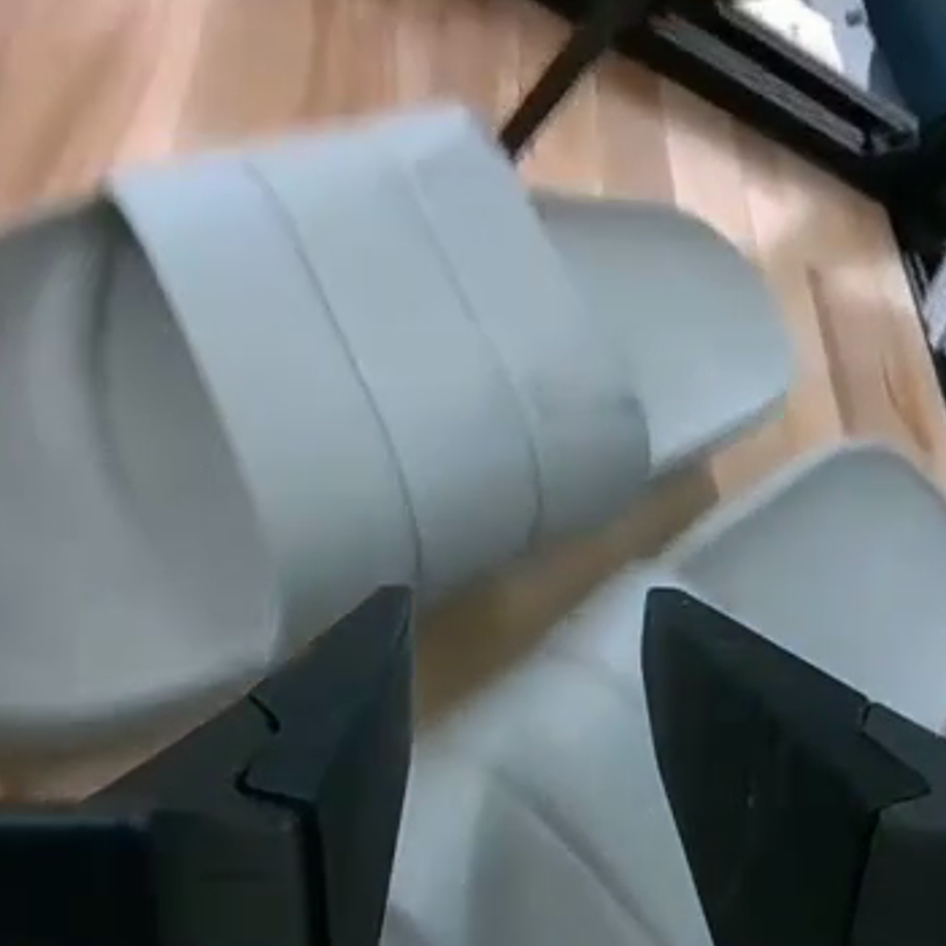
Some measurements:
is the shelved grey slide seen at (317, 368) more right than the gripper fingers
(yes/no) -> No
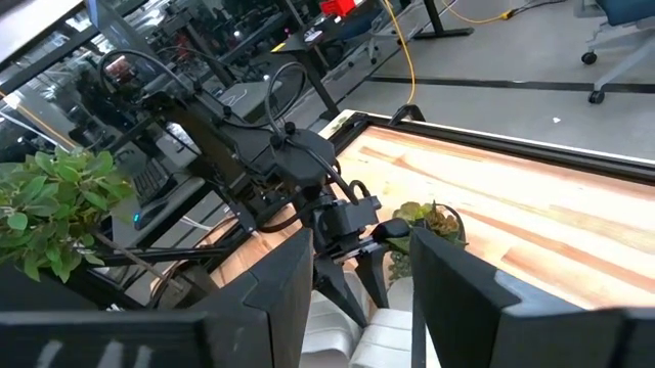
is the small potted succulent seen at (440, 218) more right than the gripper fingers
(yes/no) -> Yes
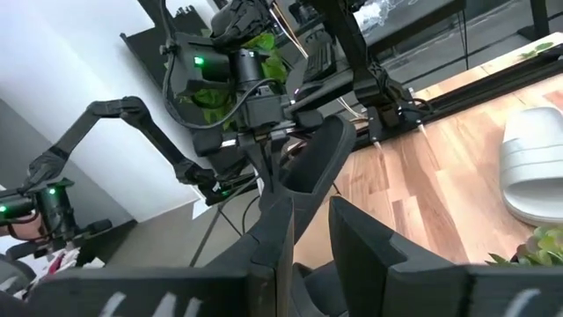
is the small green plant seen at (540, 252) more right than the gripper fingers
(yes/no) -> Yes
